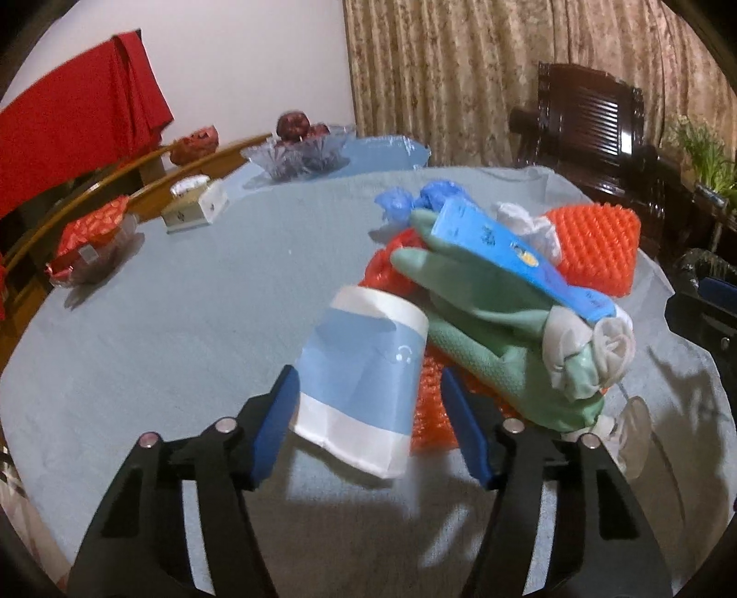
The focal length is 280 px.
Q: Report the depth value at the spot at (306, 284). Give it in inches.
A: 9.9
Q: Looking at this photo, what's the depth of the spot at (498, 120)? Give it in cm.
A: 156.6
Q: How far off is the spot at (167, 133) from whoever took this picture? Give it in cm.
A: 100.1
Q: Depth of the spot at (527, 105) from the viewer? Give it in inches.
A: 52.6
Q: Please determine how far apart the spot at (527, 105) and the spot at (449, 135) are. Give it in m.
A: 0.679
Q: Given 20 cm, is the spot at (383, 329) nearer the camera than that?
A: Yes
